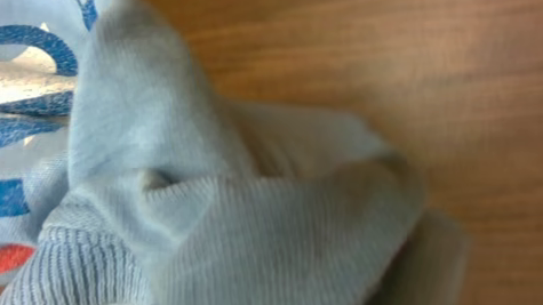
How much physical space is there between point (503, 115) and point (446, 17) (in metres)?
0.09

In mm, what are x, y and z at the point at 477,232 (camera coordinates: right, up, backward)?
(159, -62, -290)

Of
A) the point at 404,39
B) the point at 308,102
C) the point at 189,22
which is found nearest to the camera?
the point at 404,39

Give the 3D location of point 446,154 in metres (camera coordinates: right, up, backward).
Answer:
(0.137, -0.002, -0.295)

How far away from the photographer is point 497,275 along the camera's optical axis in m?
0.29

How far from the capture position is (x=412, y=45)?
29.9 centimetres

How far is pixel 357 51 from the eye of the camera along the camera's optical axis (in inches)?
12.46

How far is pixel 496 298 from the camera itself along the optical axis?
0.29 m

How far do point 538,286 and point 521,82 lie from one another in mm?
150

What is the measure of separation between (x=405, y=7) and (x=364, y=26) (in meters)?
0.03

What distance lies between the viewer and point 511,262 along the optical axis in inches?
11.14

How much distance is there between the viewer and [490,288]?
28.9 cm

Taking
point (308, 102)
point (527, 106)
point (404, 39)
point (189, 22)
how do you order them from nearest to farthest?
point (527, 106), point (404, 39), point (308, 102), point (189, 22)

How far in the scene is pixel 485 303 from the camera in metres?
0.29

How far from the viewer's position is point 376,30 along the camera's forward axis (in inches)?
12.17

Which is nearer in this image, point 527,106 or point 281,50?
point 527,106

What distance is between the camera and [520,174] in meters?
0.28

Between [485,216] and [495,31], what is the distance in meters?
0.14

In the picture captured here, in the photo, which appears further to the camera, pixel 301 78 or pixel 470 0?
pixel 301 78

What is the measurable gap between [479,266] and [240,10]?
0.991ft

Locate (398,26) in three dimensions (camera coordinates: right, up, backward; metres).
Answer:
(0.102, 0.102, -0.303)

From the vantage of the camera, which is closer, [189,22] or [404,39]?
[404,39]
